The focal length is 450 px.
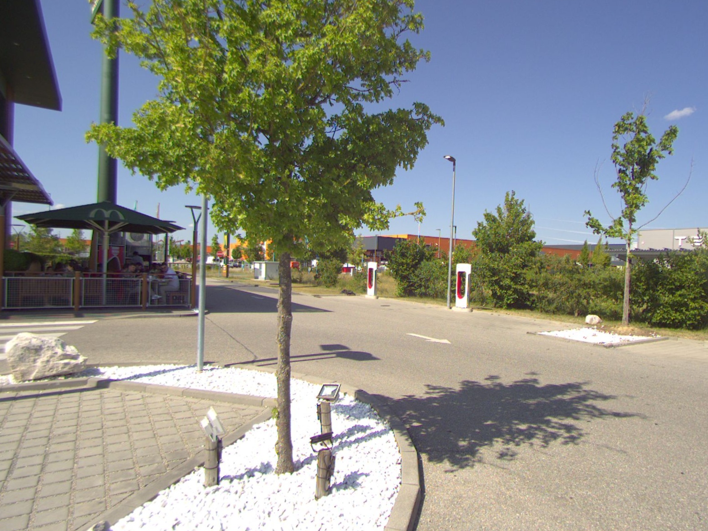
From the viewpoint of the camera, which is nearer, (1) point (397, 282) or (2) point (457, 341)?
(2) point (457, 341)

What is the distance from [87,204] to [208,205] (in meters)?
12.2

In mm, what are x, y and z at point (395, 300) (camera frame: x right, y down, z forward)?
(1957, 1543, 20722)

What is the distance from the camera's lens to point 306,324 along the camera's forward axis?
11.0 meters

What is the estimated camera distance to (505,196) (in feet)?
81.7

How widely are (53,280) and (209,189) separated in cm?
1167

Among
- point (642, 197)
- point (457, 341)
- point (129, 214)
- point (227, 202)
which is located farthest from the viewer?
point (129, 214)

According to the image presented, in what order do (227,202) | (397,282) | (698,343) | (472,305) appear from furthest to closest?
1. (397,282)
2. (472,305)
3. (698,343)
4. (227,202)

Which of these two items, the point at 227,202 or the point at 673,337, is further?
the point at 673,337

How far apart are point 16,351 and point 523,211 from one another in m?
22.8

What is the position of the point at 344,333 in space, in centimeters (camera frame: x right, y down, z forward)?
(-19, 143, 985)

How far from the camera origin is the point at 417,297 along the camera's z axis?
22069mm

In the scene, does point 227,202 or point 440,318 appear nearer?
point 227,202

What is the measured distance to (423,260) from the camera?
77.8ft

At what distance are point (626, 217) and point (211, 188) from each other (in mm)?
12911

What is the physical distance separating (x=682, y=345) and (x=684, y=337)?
1.45 metres

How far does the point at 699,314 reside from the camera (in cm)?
1281

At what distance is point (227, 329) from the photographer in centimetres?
958

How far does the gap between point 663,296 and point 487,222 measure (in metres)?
11.5

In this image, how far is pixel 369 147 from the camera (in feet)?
10.7

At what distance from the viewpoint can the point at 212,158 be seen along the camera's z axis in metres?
2.17

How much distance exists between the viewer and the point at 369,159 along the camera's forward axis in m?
3.41

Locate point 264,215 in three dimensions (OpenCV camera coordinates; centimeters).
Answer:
(-55, -30, 282)
